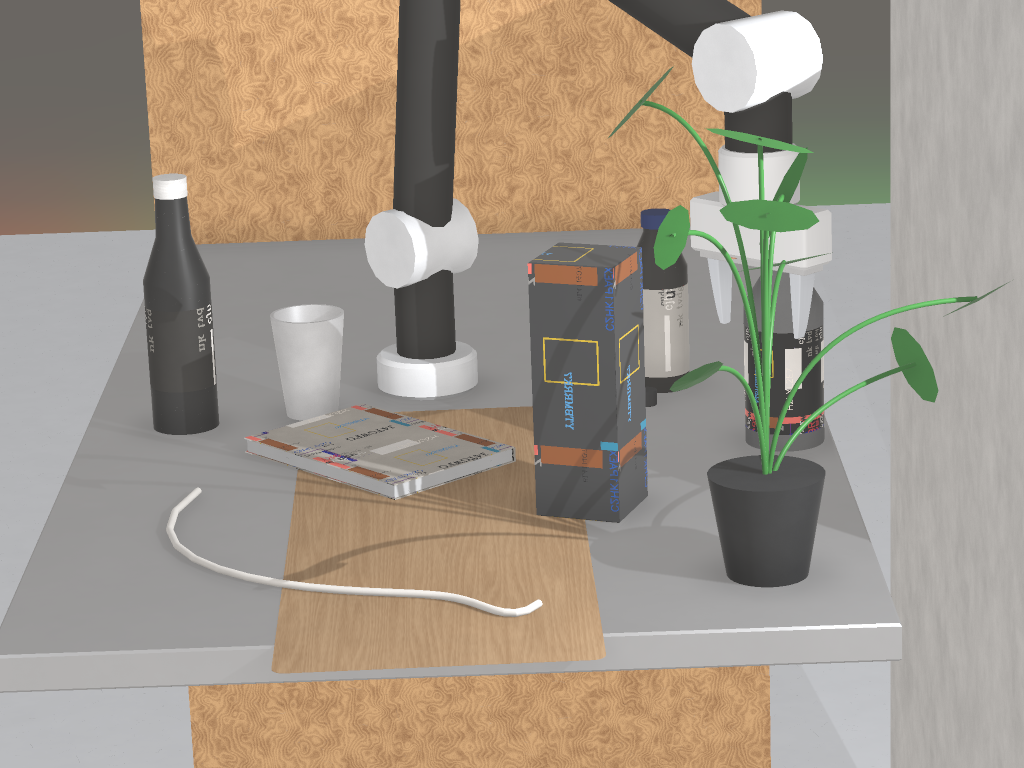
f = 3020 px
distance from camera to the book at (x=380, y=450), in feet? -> The book at (x=380, y=450) lies at roughly 8.6 ft from the camera.
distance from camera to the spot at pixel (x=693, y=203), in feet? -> The spot at pixel (x=693, y=203) lies at roughly 8.2 ft from the camera.
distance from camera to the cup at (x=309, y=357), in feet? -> The cup at (x=309, y=357) lies at roughly 8.9 ft from the camera.
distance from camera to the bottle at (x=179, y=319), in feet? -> The bottle at (x=179, y=319) lies at roughly 8.8 ft from the camera.
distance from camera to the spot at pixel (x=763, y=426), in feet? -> The spot at pixel (x=763, y=426) lies at roughly 7.5 ft from the camera.
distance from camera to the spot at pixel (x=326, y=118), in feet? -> The spot at pixel (x=326, y=118) lies at roughly 11.1 ft from the camera.
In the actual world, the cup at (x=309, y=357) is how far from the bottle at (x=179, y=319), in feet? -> As the crow flies, the cup at (x=309, y=357) to the bottle at (x=179, y=319) is 0.4 ft.
